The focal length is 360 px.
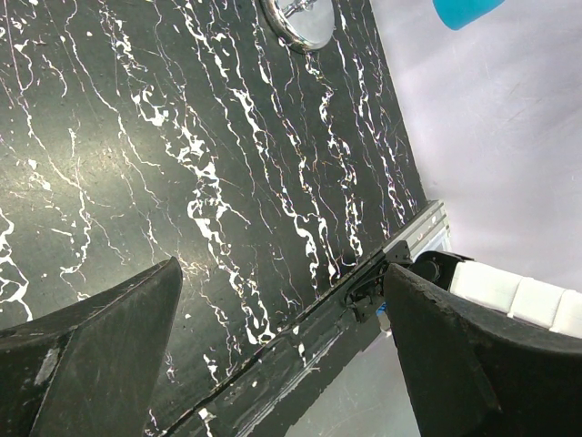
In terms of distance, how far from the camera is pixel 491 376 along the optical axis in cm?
7.1

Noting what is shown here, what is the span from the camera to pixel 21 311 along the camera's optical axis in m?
0.308

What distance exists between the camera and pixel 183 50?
0.427m

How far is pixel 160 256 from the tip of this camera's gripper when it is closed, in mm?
279

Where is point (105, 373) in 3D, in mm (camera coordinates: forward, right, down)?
(88, -45, 38)

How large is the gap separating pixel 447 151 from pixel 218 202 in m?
0.550

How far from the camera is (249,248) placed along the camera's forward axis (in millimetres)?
473

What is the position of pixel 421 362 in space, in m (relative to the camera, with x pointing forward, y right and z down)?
(0.106, 0.041, 0.043)

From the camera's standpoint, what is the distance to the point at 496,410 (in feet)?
0.227

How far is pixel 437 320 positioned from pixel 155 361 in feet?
0.301

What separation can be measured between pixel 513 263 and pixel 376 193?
0.372 meters

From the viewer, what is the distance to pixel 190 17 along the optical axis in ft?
1.429

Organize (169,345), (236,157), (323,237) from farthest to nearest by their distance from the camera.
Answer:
(323,237) → (236,157) → (169,345)

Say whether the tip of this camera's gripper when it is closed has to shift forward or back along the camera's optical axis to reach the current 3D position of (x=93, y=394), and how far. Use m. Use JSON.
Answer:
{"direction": "back", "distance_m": 0.067}

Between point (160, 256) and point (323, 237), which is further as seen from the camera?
point (323, 237)

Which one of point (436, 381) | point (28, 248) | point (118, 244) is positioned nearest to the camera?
point (436, 381)

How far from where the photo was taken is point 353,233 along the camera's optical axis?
619 millimetres

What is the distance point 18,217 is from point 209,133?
0.725ft

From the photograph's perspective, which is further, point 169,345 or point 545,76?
point 545,76

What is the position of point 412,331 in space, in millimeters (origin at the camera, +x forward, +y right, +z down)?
(114, 41, 36)

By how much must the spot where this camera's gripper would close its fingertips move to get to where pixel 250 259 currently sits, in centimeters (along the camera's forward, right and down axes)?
(32.3, -4.3, 3.1)

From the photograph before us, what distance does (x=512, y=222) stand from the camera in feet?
2.427

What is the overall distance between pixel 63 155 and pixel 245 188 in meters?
0.211

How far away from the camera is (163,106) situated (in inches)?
15.97

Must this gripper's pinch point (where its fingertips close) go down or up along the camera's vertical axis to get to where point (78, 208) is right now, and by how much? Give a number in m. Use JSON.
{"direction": "up", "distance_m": 0.031}

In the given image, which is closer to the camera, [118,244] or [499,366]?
[499,366]

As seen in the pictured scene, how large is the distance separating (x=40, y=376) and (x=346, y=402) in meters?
0.598
